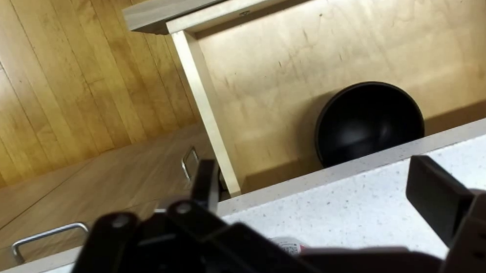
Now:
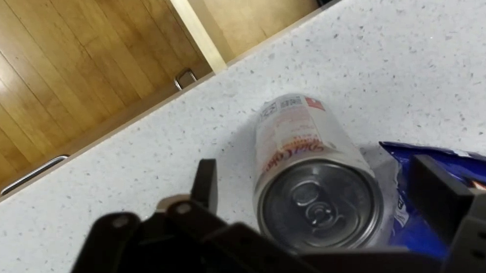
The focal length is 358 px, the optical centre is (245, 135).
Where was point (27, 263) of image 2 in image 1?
out of view
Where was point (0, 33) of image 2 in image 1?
[10, 56]
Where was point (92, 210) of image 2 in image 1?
out of view
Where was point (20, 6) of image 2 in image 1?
[37, 36]
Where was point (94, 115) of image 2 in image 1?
[81, 148]
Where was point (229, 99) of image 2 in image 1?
hidden
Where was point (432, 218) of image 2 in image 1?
on the gripper
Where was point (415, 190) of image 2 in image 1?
on the gripper
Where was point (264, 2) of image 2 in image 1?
[272, 130]
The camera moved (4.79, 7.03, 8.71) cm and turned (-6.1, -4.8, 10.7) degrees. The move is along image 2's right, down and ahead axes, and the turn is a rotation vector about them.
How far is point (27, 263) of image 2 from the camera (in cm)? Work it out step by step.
Same point in image 1: out of view, so can't triangulate
Depth ≈ 28.7 cm
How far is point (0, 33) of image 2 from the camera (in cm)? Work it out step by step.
Same point in image 1: (10, 56)
Lens distortion: small
With the camera's turn undone = (10, 56) rotated by (6.1, 4.8, -10.7) degrees = (33, 62)
Shift in x = 33 - 0 = 33 px
Pixels from centre = 33 - 245 = -212 px
Depth = (focal length · move right - pixels from centre · move ahead) / shift = (358 · 4.79 - (-212) · 8.71) / 33 = (1714.82 - (-1846.52)) / 33 = 3561.34 / 33 = 107.9 cm
